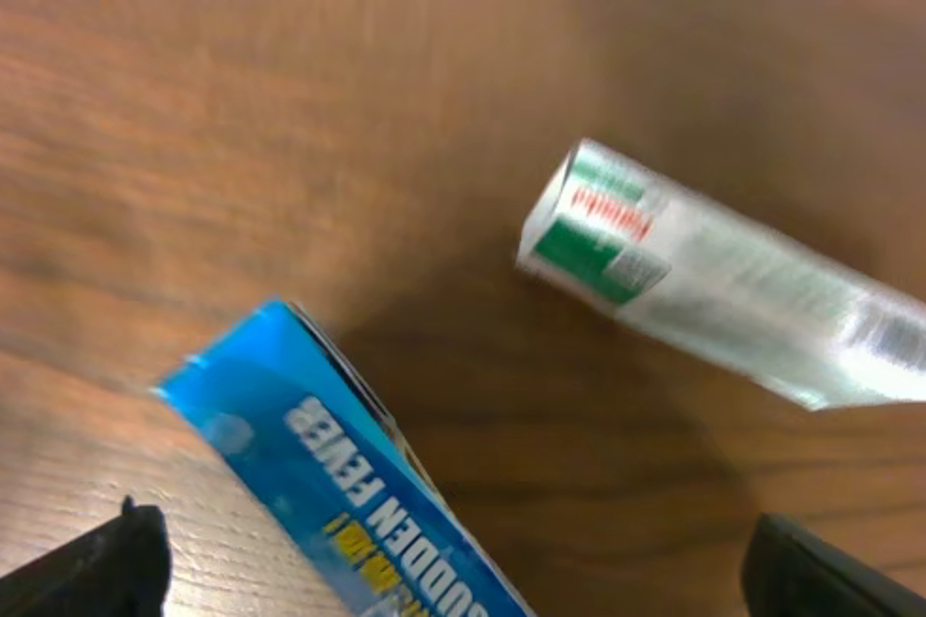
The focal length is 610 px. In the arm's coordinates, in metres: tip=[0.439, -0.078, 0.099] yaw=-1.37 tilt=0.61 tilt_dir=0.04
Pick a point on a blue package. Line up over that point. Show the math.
Blue package: pixel (270, 394)
Going straight down, the gripper lands at: (451, 554)
Gap right in the picture ≈ -0.031 m
Gap up in the picture ≈ 0.026 m
Picture right, in the arm's axes = (cos(yaw), sin(yaw)) = (cos(-1.37), sin(-1.37)) = (0.199, -0.980)
Picture up, in the arm's axes = (-sin(yaw), cos(yaw)) = (0.980, 0.199)
Move = gap right × picture right + gap up × picture up = -0.031 × (0.199, -0.980) + 0.026 × (0.980, 0.199) = (0.019, 0.036) m
Goal = tip + move = (0.439, -0.078) + (0.019, 0.036) = (0.458, -0.042) m
Length of the move = √(0.019² + 0.036²) = 0.041 m
Already lined up (within 0.02 m)? 0.041 ≥ 0.02, so no
